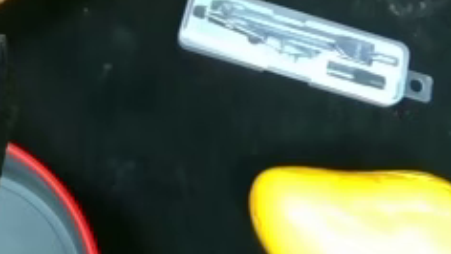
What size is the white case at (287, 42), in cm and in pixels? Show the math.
True size ≈ 14.5 cm
Opposite edges: (184, 13), (430, 84)
Size in pixels = √((430 − 184)² + (84 − 13)²) = 256 px
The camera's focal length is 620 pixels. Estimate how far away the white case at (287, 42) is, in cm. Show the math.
Distance = focal length × true size / size in pixels = 620 × 14.5 / 256 = 35.1 cm
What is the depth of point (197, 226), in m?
0.309
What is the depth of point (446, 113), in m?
0.346
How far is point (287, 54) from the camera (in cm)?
33.2
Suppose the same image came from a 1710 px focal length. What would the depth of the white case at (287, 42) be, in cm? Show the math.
Distance = focal length × true size / size in pixels = 1710 × 14.5 / 256 = 96.9 cm
